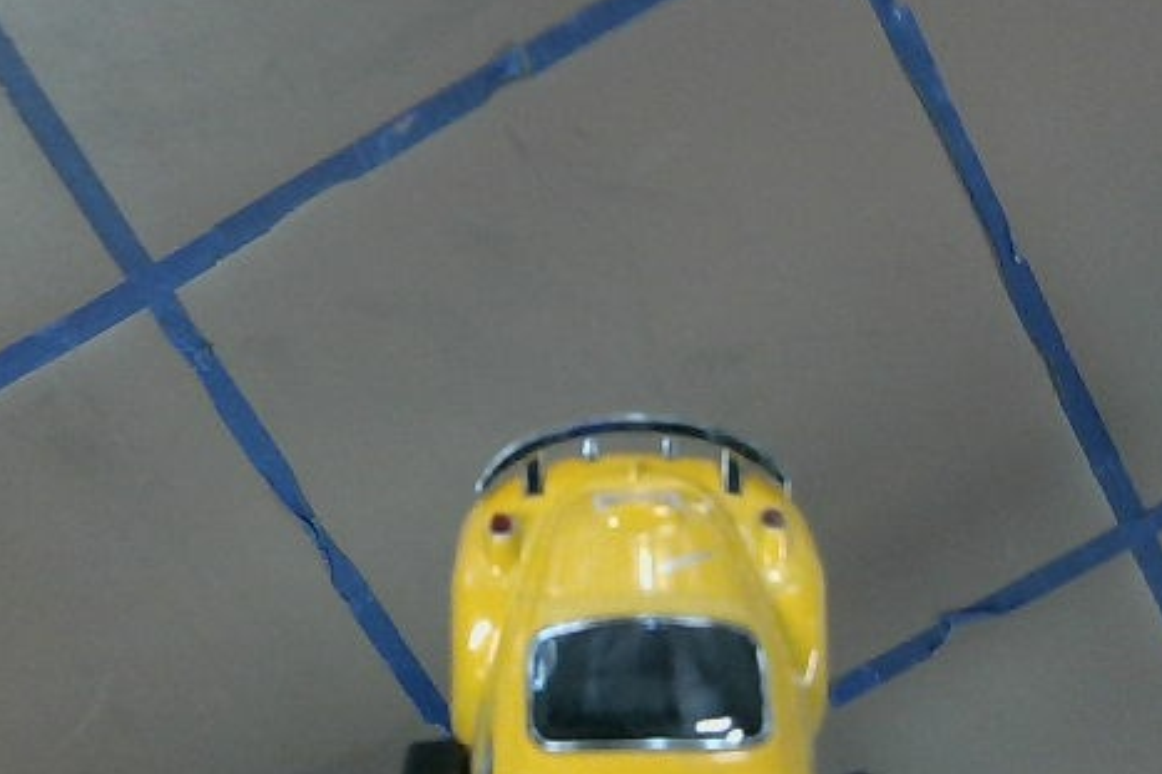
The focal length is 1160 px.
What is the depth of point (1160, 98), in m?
0.362
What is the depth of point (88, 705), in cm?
38.9
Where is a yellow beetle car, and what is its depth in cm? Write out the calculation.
Location: (638, 583)
Edge pixels: (454, 699), (824, 699)
Span in the image = 824 - 454 = 370 px
Real span ≈ 4.9 cm
Distance = focal length * real span / span in the image = 1160 * 4.9 / 370 = 15.4 cm
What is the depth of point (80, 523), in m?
0.375
